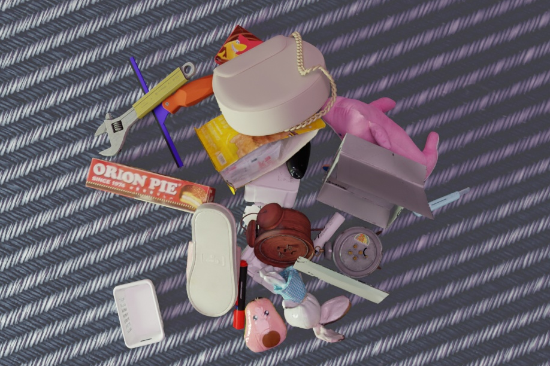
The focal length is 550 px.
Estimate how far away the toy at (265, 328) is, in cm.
112.4
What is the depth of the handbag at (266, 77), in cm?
103.0
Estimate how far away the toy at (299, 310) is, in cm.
109.5
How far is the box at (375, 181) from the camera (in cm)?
96.4
